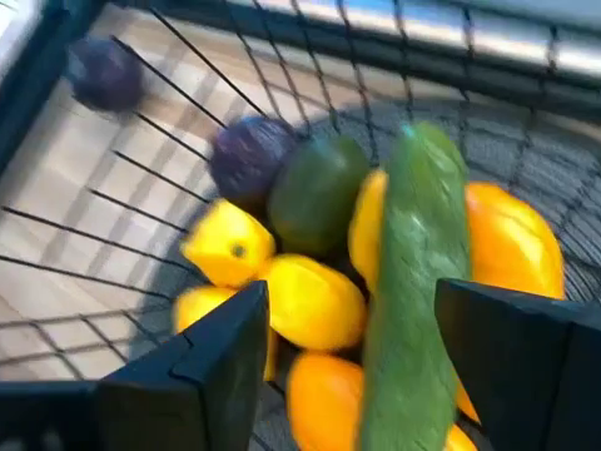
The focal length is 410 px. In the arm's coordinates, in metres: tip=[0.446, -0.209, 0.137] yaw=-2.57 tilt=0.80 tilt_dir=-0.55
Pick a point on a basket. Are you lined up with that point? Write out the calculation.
Basket: pixel (347, 68)
Going straight down, the gripper lands at: (404, 319)
Offset right in the image ≈ -0.046 m
Offset up in the image ≈ 0.194 m
Image right, in the arm's axes = (cos(yaw), sin(yaw)) = (cos(-2.57), sin(-2.57)) = (-0.841, -0.541)
Image up, in the arm's axes = (-sin(yaw), cos(yaw)) = (0.541, -0.841)
Move = offset right · image right + offset up · image up = -0.046 · (-0.841, -0.541) + 0.194 · (0.541, -0.841) = (0.144, -0.138) m
Goal = tip + move = (0.446, -0.209) + (0.144, -0.138) = (0.590, -0.347) m
Distance to move = √(0.144² + (-0.138)²) = 0.199 m
Lined up (within 0.02 m)? 0.199 ≥ 0.02, so no
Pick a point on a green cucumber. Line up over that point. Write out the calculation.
Green cucumber: pixel (411, 406)
Going straight down, the gripper lands at: (404, 319)
Offset right in the image ≈ 0.000 m
Offset up in the image ≈ -0.032 m
Image right, in the arm's axes = (cos(yaw), sin(yaw)) = (cos(-2.57), sin(-2.57)) = (-0.841, -0.541)
Image up, in the arm's axes = (-sin(yaw), cos(yaw)) = (0.541, -0.841)
Move = offset right · image right + offset up · image up = 0.000 · (-0.841, -0.541) + (-0.032) · (0.541, -0.841) = (-0.017, 0.027) m
Goal = tip + move = (0.446, -0.209) + (-0.017, 0.027) = (0.429, -0.182) m
Distance to move = √((-0.017)² + 0.027²) = 0.032 m
Lined up to begin with (within 0.02 m)? 0.032 ≥ 0.02, so no
